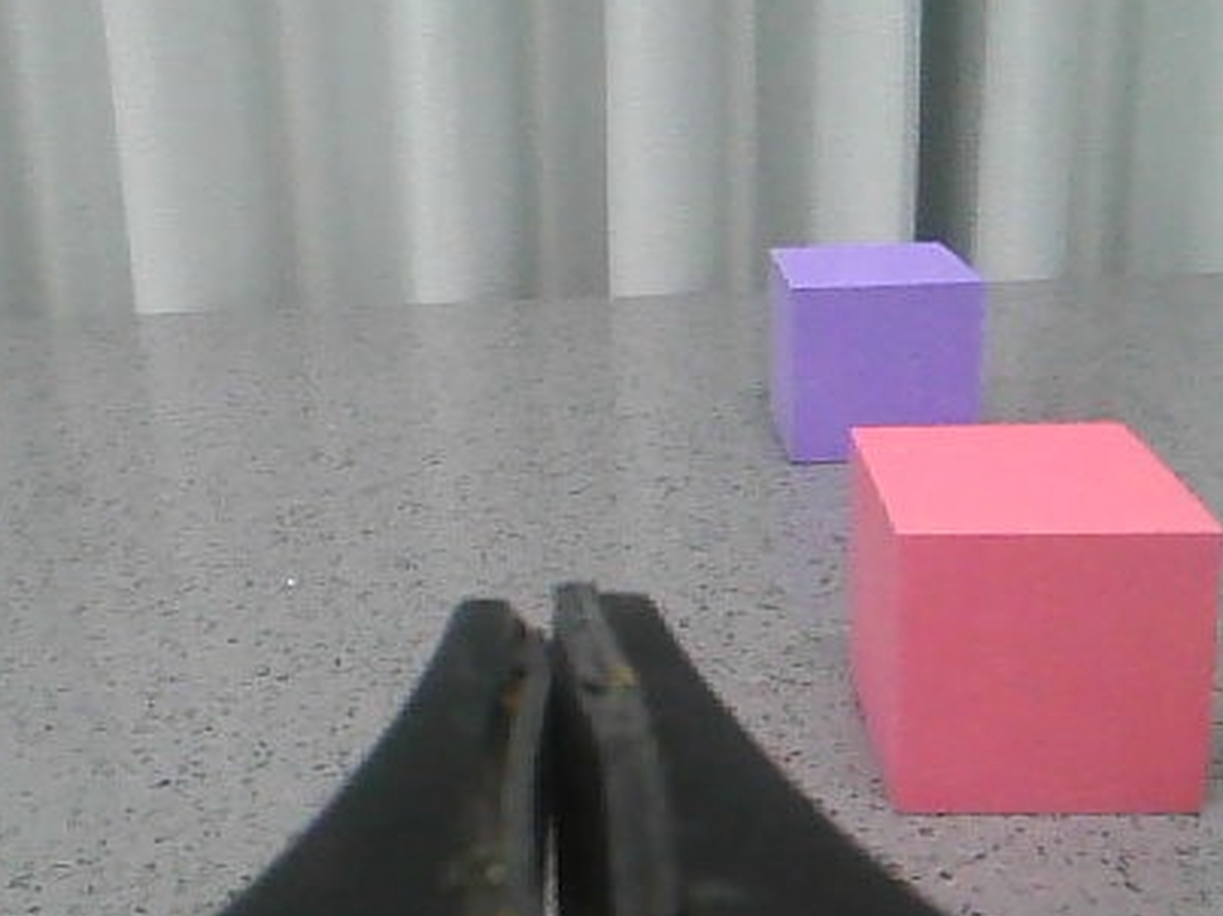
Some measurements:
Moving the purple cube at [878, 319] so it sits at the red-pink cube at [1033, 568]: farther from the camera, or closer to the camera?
closer
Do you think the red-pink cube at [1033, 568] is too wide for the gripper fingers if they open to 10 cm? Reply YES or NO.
NO
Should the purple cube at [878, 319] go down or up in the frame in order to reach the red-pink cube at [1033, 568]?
down
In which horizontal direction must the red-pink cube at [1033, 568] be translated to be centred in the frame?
left
